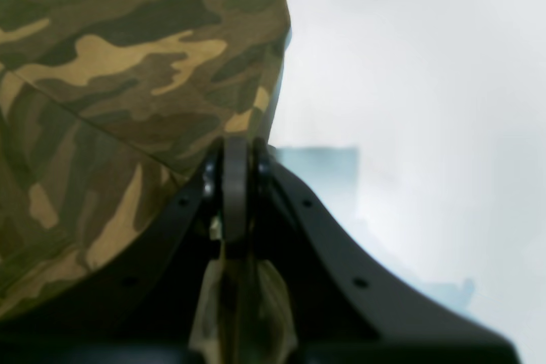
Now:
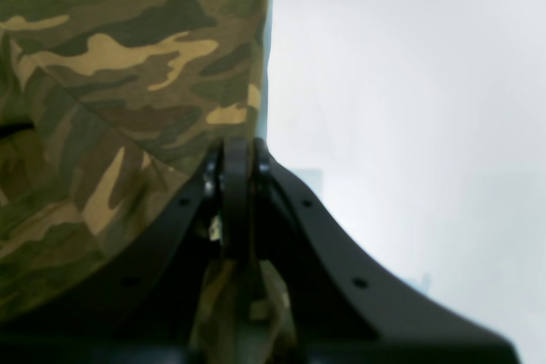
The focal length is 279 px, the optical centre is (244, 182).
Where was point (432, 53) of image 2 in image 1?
[438, 67]
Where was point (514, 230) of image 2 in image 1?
out of view
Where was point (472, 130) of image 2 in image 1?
[495, 153]
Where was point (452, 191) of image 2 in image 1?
[476, 224]
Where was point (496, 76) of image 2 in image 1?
[521, 86]
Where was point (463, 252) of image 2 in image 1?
[494, 291]
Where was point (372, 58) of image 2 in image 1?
[365, 81]
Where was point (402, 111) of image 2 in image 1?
[407, 138]
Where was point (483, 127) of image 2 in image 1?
[509, 147]
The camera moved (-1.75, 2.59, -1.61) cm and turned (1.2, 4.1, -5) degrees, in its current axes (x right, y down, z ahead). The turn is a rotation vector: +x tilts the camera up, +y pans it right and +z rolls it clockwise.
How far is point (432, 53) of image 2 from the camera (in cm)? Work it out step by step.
In image 1: (438, 67)
Lens distortion: small
Corrected for the turn = (438, 67) rotated by (-1.2, -4.1, 5) degrees = (417, 94)
Disparity in y = 94 - 53 = 41 px
Pixels from centre = 94 - 182 = -88 px
Depth = (focal length · move down - pixels from centre · move ahead) / disparity = (279 · 2.59 - (-88) · (-1.61)) / 41 = (722.61 - 141.68) / 41 = 580.93 / 41 = 14.2 cm
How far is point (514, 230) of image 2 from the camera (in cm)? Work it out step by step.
In image 1: out of view, so can't triangulate
Estimated depth ≈ 15.1 cm
